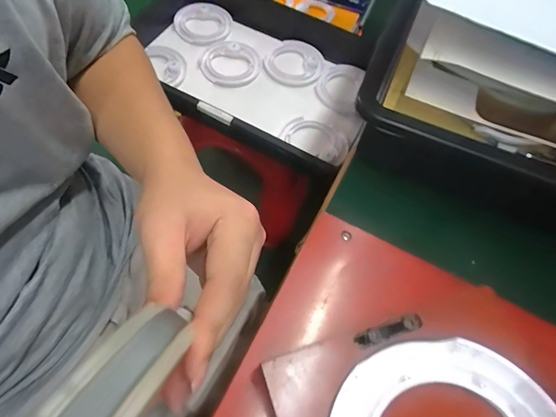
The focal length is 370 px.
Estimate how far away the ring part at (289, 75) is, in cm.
82.8
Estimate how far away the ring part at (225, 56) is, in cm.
81.5
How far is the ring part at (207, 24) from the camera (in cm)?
86.6
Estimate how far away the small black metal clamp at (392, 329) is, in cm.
22.4
